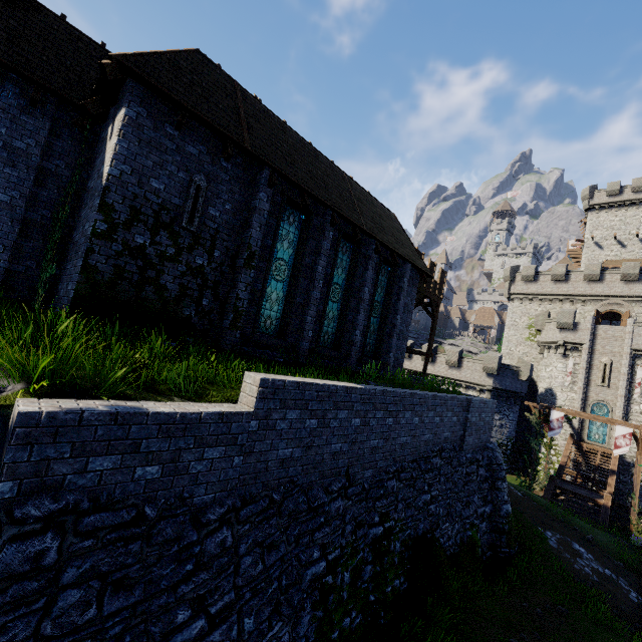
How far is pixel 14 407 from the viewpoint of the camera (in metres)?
3.70

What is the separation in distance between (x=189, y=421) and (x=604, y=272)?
4455 cm

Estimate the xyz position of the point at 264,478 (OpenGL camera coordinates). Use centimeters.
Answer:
(-103, -286, -582)

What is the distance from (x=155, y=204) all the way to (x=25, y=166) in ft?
12.5

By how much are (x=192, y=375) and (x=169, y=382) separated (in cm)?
55

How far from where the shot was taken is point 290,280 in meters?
11.7

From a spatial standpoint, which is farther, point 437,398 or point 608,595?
point 608,595

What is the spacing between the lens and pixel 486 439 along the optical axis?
14.3 m

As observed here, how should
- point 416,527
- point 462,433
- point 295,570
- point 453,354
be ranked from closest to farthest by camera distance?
point 295,570, point 416,527, point 462,433, point 453,354

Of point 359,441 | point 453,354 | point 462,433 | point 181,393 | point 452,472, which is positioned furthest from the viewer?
point 453,354

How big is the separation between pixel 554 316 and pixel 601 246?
1664 cm

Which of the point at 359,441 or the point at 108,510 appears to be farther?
the point at 359,441

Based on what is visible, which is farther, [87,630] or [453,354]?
[453,354]

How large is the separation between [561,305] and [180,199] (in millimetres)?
42248

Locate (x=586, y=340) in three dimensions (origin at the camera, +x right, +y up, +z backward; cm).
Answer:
(2614, -193, -3162)

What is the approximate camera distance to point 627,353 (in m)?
29.4

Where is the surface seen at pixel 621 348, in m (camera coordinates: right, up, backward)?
(28.24, -2.59, -30.17)

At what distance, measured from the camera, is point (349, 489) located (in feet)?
24.8

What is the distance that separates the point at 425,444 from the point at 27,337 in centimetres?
1023

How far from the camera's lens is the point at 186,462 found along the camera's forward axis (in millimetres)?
4758

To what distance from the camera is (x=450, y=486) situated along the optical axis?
37.3 ft

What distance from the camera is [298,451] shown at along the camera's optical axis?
20.9ft

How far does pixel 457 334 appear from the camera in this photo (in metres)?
77.6
